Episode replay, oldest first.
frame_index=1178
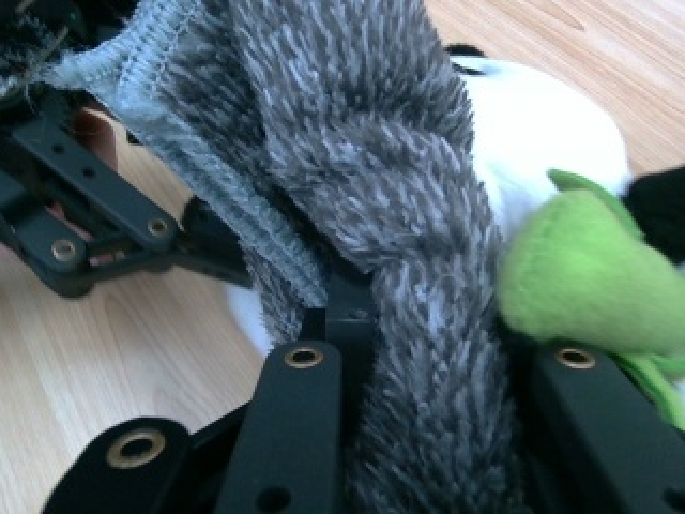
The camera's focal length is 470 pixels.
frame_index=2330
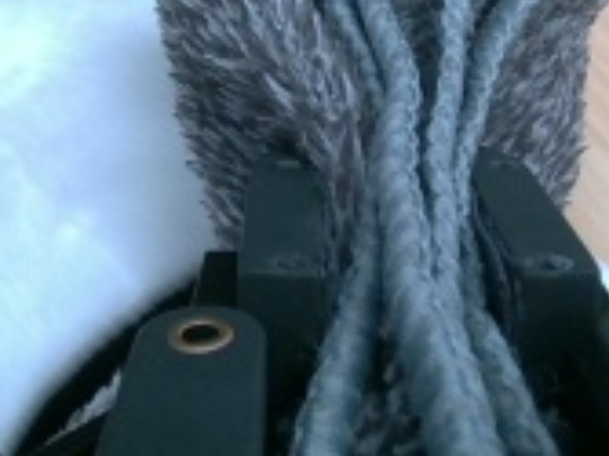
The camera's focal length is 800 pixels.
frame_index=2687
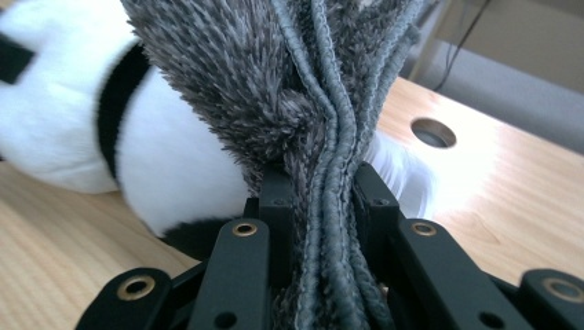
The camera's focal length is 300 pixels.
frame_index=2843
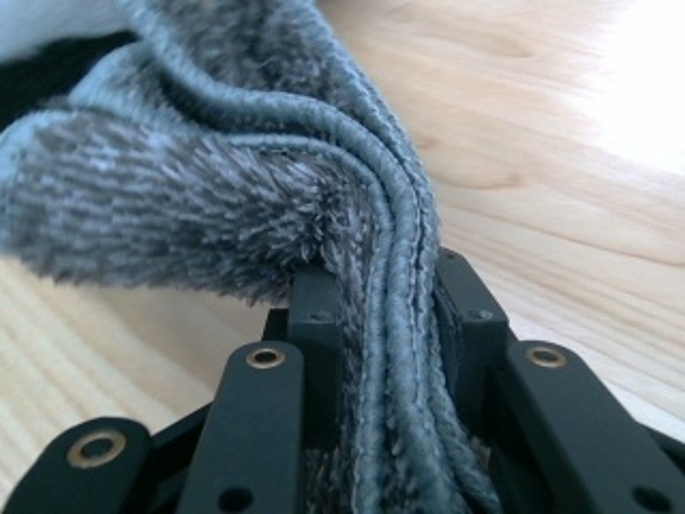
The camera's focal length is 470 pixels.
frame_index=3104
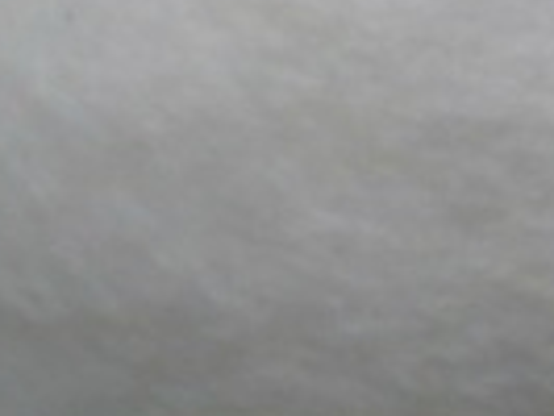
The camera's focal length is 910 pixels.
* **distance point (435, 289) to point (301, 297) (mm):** 10
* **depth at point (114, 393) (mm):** 67
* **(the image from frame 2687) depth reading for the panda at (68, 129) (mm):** 155
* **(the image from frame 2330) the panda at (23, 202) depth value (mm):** 166
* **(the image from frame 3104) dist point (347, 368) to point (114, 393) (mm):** 18
